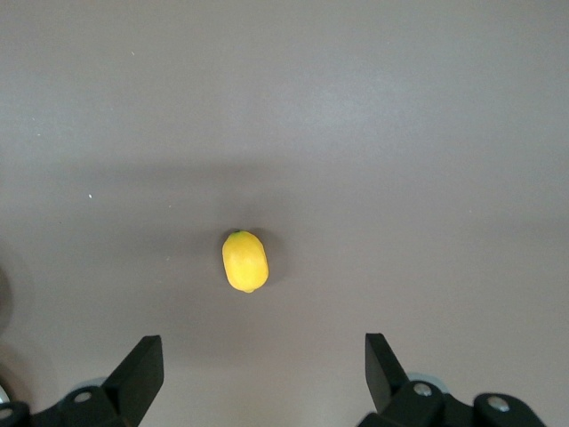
<question>Measure the spot at (209, 301) to the spot at (534, 207), straight line.
a. 51 cm
b. 247 cm
c. 112 cm</question>
<answer>a</answer>
<question>quick q: the spot at (265, 42) farther from cam than the spot at (122, 335)?
a. No
b. Yes</question>
<answer>a</answer>
<question>So how much further back is the spot at (209, 301) than the spot at (366, 44), then?
a. 2 cm
b. 5 cm
c. 9 cm
d. 3 cm</question>
<answer>c</answer>
<question>What's the distance from my viewpoint to the spot at (150, 92)?
a. 214 cm
b. 47 cm
c. 100 cm</question>
<answer>b</answer>
<question>How far does the spot at (199, 253) lie from the point of view of this shot?
a. 52 cm
b. 111 cm</question>
<answer>a</answer>
<question>Work out how far the spot at (534, 207) is from the camera's viewpoint.
a. 213 cm
b. 50 cm
c. 81 cm
d. 131 cm</question>
<answer>b</answer>
